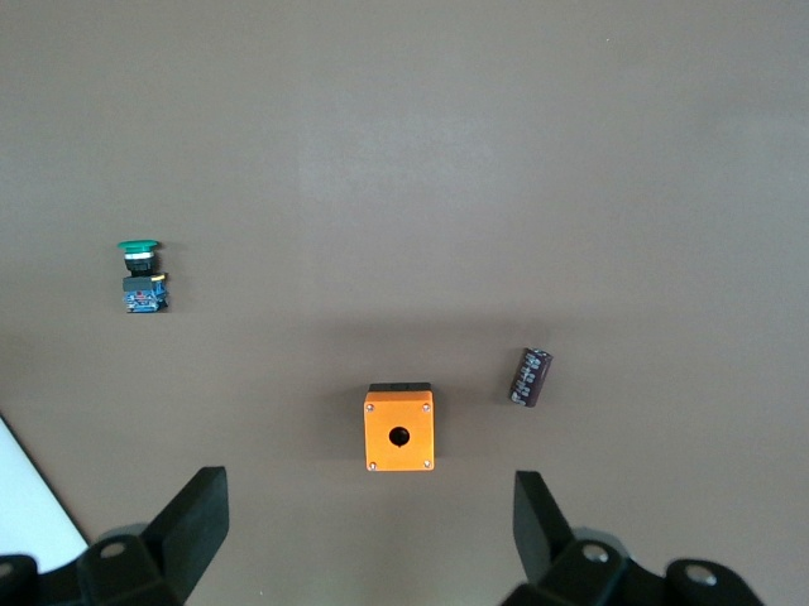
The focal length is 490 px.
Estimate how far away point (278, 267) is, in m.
0.55
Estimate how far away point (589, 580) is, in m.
0.10
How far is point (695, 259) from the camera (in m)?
0.54
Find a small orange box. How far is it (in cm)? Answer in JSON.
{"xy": [400, 409], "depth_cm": 51.0}
